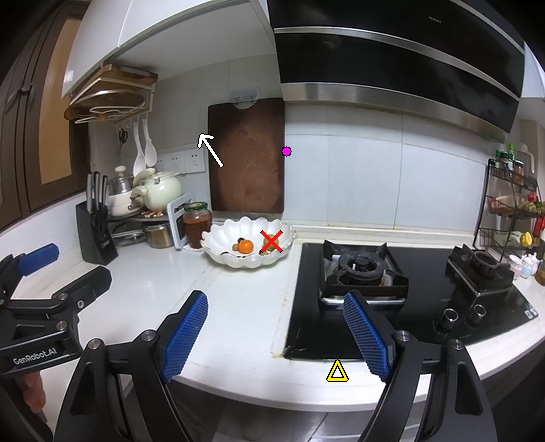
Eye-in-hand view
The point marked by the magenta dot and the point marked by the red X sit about 30.0 centimeters from each other.
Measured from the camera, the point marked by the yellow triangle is 27.5 centimeters away.
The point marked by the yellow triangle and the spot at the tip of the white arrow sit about 79.7 centimeters from each other.
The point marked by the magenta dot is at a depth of 65.5 centimeters.
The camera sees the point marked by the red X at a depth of 62.9 centimeters.
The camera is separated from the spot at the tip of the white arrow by 67.7 centimeters.
